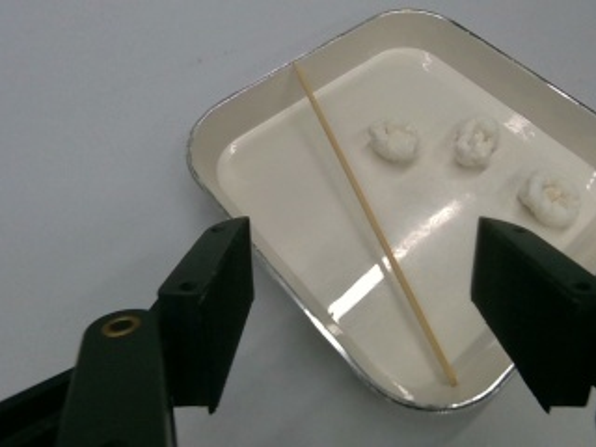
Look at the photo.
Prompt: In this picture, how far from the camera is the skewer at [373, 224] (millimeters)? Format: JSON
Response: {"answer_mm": 162}

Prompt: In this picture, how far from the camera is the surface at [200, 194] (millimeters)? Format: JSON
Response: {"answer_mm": 175}

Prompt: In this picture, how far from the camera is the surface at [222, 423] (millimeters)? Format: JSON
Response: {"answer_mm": 132}

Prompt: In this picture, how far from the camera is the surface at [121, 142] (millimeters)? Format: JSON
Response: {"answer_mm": 191}

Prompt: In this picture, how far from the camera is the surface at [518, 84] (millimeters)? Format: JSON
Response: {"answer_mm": 183}

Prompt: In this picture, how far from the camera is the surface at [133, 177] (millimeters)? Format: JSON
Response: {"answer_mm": 181}

